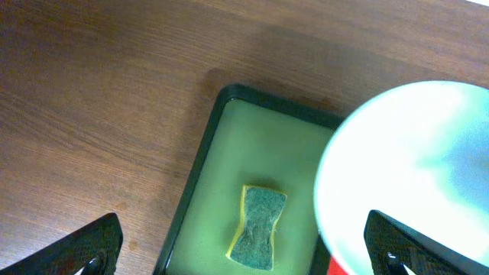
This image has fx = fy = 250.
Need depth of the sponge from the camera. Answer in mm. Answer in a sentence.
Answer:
It's roughly 296 millimeters from the lens.
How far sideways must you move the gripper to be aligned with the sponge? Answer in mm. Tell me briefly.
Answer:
Approximately 7 millimeters right.
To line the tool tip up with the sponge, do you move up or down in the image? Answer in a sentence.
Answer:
I'd say down.
